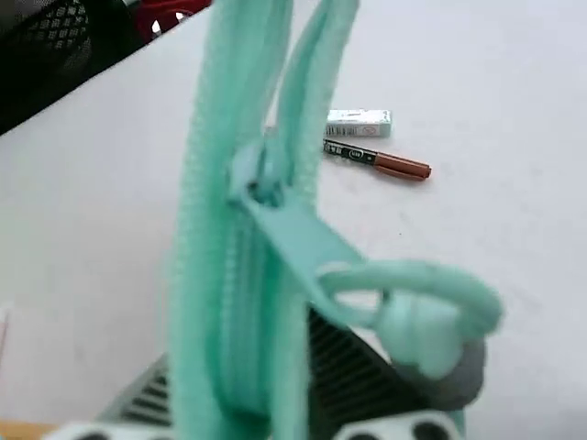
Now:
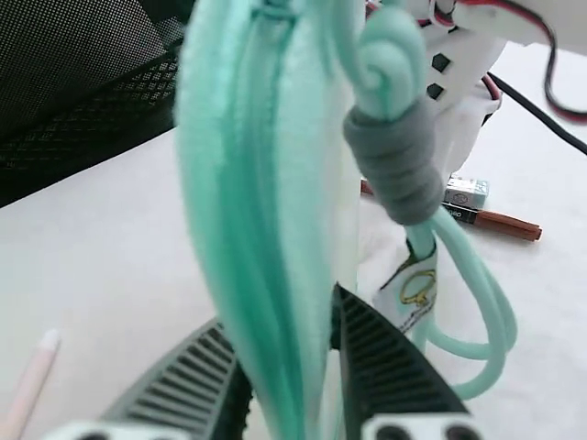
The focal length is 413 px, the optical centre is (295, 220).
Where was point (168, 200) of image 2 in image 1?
[91, 162]
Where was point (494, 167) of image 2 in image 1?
[399, 95]
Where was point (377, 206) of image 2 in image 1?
hidden
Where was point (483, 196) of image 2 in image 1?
[388, 125]
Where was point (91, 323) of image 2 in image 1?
[36, 292]
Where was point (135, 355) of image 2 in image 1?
[84, 315]
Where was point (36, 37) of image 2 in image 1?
out of view
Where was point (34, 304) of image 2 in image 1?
out of view
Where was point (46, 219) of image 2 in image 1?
out of view
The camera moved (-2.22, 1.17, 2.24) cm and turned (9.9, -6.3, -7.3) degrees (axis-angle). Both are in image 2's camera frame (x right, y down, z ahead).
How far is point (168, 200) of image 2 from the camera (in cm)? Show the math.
Same point in image 1: (91, 162)
Lens distortion: small
Corrected for the turn = (91, 162) rotated by (-9.9, 6.3, 7.3) degrees = (151, 213)
Parallax in x = 151 − 168 = -17 px
Pixels from centre = 151 − 295 = -144 px
Depth = (focal length × move right − pixels from centre × move ahead) / parallax = (413 × (-2.22) − (-144) × 2.24) / (-17) = (-916.86 − (-322.56)) / (-17) = -594.3 / (-17) = 35.0 cm
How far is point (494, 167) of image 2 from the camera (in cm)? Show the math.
Same point in image 1: (399, 95)
Lens distortion: small
Corrected for the turn = (399, 95) rotated by (-9.9, 6.3, 7.3) degrees = (455, 184)
Parallax in x = 455 − 494 = -39 px
Pixels from centre = 455 − 295 = 160 px
Depth = (focal length × move right − pixels from centre × move ahead) / parallax = (413 × (-2.22) − 160 × 2.24) / (-39) = (-916.86 − 358.4) / (-39) = -1275.26 / (-39) = 32.7 cm
